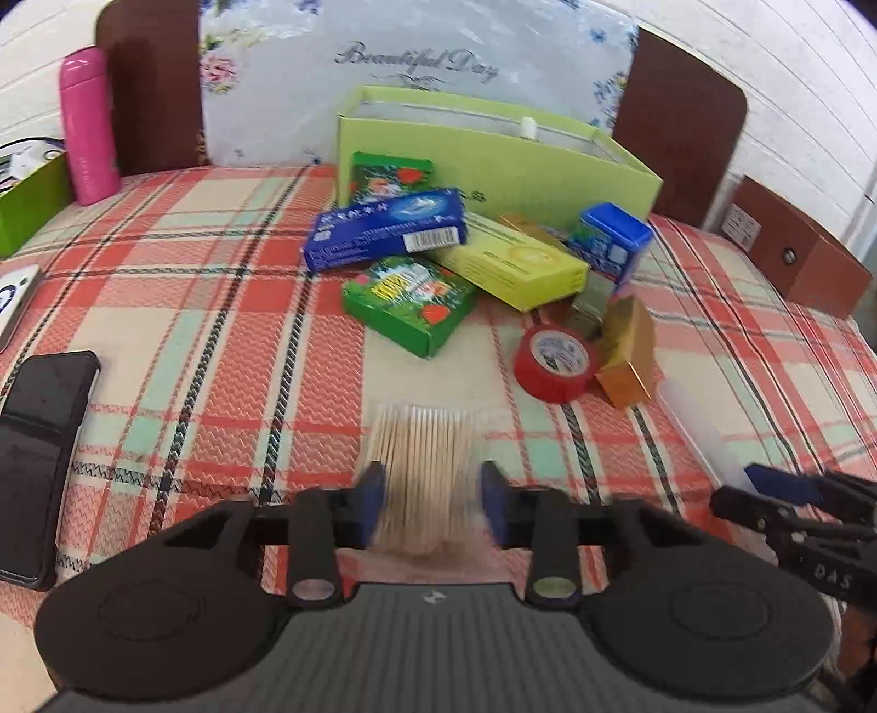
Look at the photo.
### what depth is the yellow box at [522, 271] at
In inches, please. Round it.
9 in

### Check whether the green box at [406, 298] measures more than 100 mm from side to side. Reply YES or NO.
NO

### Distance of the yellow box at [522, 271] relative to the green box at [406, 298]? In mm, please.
69 mm

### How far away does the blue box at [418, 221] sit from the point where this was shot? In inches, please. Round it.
10 in

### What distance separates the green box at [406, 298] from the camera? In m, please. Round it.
0.23 m

